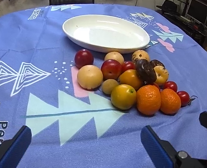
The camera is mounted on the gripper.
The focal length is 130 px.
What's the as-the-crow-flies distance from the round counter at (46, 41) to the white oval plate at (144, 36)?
About 288 millimeters.
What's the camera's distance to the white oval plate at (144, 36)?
381 millimeters from the camera.
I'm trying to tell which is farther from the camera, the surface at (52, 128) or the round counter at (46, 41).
The round counter at (46, 41) sits farther back.
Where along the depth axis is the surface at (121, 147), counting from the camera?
Depth: 164 millimeters.
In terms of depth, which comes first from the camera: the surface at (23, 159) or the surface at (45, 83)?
Looks like the surface at (23, 159).
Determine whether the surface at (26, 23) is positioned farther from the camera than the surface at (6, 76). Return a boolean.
True
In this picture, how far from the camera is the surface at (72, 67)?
About 273 millimeters.
